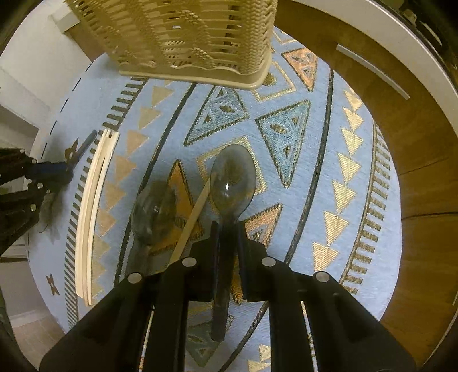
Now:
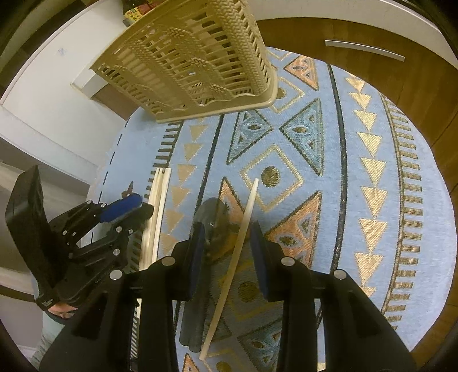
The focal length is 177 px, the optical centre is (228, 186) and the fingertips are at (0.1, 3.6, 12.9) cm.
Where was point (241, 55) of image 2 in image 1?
[247, 25]
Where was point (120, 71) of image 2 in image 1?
[95, 8]
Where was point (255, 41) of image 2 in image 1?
[269, 16]
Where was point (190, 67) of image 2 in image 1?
[176, 20]
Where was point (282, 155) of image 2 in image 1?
[250, 152]
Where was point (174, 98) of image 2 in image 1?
[145, 51]
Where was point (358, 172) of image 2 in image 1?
[326, 195]
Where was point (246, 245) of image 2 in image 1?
[190, 244]
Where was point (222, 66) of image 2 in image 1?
[216, 30]
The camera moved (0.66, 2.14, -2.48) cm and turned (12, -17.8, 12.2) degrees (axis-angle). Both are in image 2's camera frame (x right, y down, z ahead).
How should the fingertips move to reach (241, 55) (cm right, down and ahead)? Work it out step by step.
Same point in image 1: (247, 25)
Lens distortion: too large to triangulate
Estimated depth: about 11.8 cm
Right of the camera: about 1.2 cm
Down from the camera: about -11.0 cm
From the fingertips = (right, down, depth) - fingertips = (1.2, -11.0, 11.8) - (0.1, 3.6, 12.9) = (1.1, -14.6, -1.1) cm
Between the fingers? no
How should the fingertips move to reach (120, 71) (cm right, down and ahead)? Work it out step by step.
Same point in image 1: (95, 8)
Lens distortion: too large to triangulate
Estimated depth: about 13.7 cm
Right of the camera: about -11.9 cm
Down from the camera: about -12.7 cm
From the fingertips = (right, down, depth) - fingertips = (-11.9, -12.7, 13.7) - (0.1, 3.6, 12.9) = (-12.0, -16.3, 0.8) cm
Between the fingers? no
